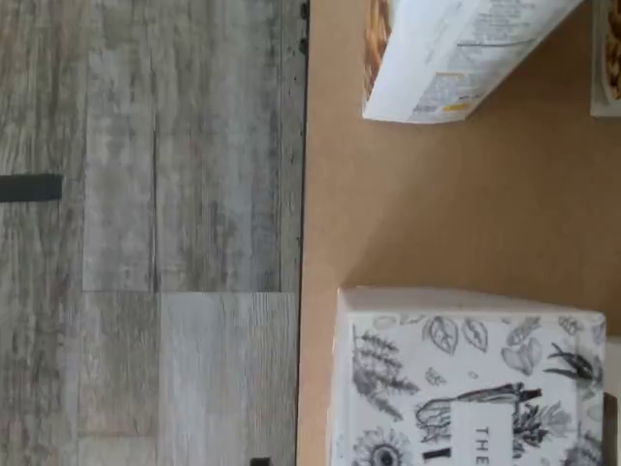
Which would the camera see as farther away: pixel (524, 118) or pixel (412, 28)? Pixel (524, 118)
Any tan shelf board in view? Yes
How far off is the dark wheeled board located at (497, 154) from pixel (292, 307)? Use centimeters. No dark wheeled board in this image
